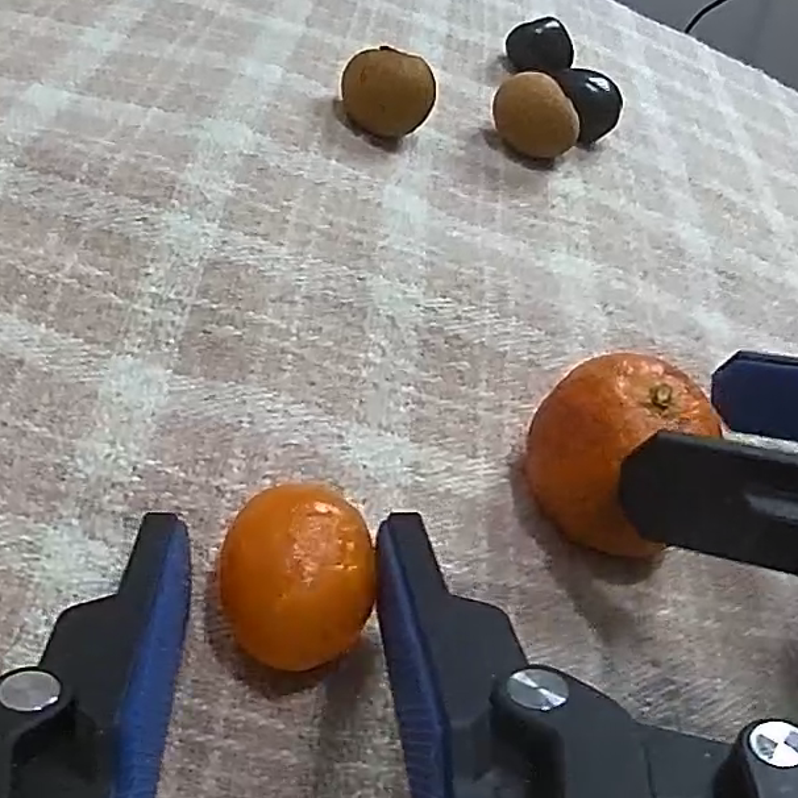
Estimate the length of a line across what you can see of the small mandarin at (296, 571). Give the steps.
Actual size ≈ 3.0 cm
Endpoints: (296, 481), (296, 676)
Size in the image = 676 − 481 = 195 px
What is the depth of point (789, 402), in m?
0.15
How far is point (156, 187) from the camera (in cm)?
18.6
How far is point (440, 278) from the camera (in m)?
0.19
